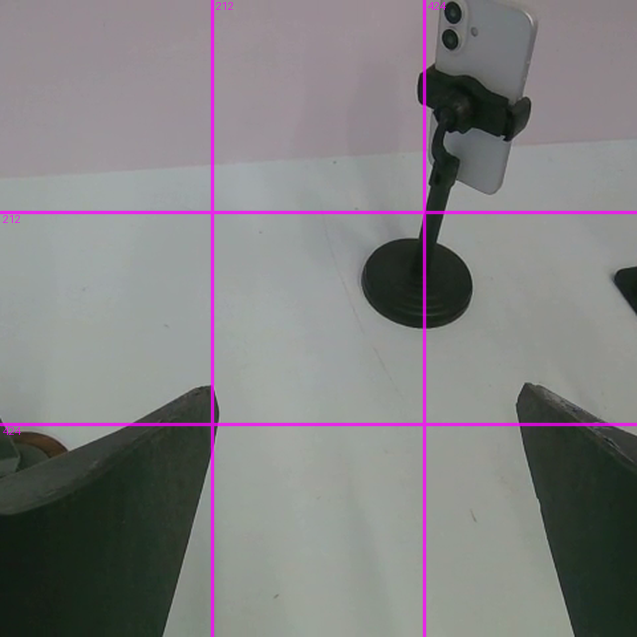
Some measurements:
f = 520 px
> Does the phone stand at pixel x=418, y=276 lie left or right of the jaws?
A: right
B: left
A: right
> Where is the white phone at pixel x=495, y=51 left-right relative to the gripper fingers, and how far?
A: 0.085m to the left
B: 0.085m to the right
B: 0.085m to the right
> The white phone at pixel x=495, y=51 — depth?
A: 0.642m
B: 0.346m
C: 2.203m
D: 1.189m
B: 0.346m
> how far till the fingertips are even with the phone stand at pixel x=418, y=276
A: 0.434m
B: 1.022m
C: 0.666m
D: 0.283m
D: 0.283m
